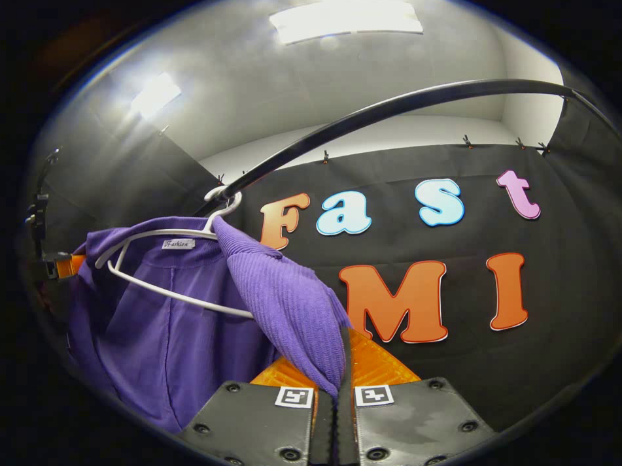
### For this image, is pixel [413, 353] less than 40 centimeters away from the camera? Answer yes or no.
no

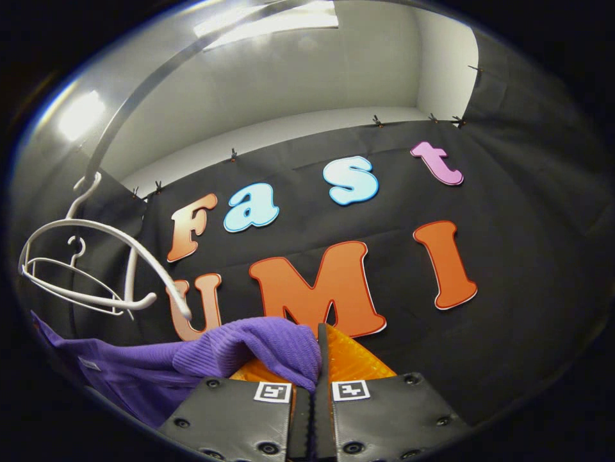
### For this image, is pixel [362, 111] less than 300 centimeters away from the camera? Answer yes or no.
yes

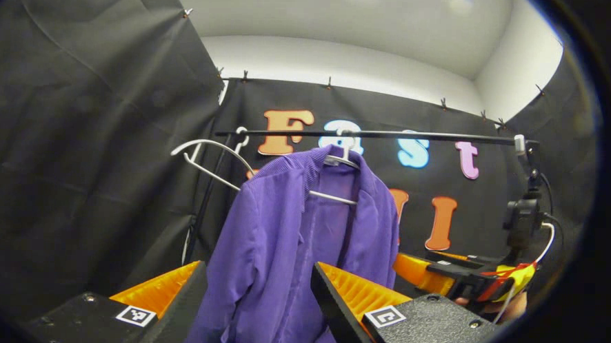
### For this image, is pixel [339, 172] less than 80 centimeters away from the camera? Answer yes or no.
yes

